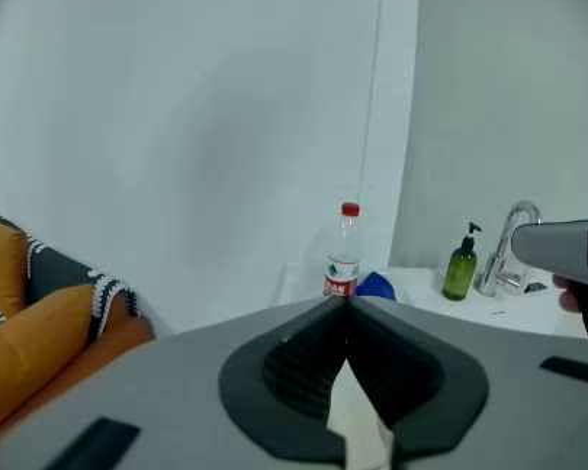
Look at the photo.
(1) What's the depth to pixel (526, 50)? (in inches) A rough figure will do.
Solution: ~13 inches
(2) So which is further, pixel (206, 83) or pixel (368, 44)?
Solution: pixel (206, 83)
(3) I'd like to know the distance between pixel (443, 112) and pixel (368, 44). (in inches) A rough figure will do.
Solution: ~14 inches
